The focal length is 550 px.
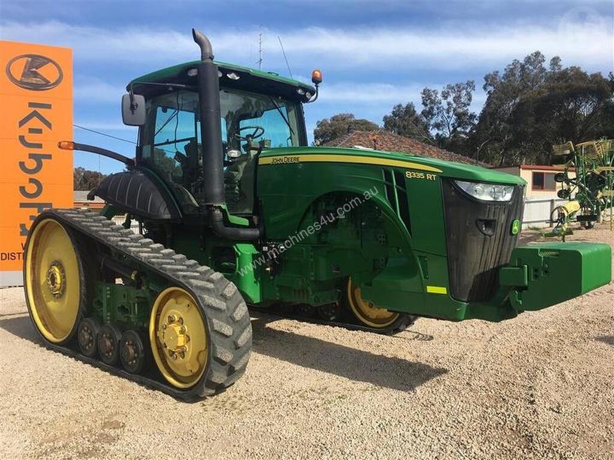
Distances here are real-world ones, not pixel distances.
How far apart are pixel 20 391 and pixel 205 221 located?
2.04 metres

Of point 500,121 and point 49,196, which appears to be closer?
point 49,196

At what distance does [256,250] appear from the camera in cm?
507

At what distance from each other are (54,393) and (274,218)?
7.48 ft

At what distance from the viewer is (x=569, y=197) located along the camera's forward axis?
63.3 feet

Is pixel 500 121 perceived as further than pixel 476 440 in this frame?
Yes

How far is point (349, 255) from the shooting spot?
4773 mm

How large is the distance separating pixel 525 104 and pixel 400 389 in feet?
151

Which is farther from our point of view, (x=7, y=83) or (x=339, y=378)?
(x=7, y=83)

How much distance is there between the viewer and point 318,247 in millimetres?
4855

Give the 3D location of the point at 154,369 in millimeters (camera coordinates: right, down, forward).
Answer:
(-1263, 1154, 4527)

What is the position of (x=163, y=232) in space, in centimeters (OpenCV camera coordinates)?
(-151, 2, 576)

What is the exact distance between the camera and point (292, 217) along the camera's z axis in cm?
486

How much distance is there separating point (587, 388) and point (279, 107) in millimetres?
3789

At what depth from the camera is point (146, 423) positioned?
3691mm

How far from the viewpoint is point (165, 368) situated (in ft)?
14.4

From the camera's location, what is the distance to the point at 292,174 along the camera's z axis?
15.7ft

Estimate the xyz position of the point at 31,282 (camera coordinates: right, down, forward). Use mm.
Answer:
(-2973, 566, 5902)

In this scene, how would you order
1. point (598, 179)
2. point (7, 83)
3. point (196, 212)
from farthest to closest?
point (598, 179)
point (7, 83)
point (196, 212)

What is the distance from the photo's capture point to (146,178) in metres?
5.37

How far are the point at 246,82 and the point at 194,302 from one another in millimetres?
2274

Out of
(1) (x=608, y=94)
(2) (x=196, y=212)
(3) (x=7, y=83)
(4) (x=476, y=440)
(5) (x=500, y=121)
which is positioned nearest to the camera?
(4) (x=476, y=440)

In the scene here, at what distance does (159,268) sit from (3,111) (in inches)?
288
